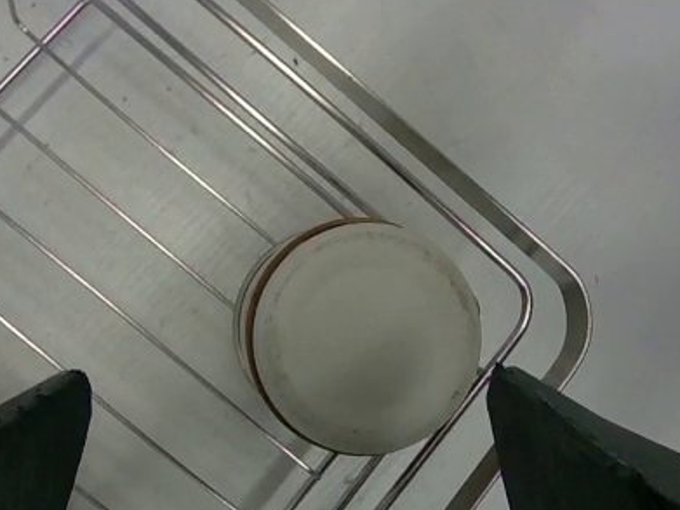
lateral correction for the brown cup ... Right
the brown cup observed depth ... 186 mm
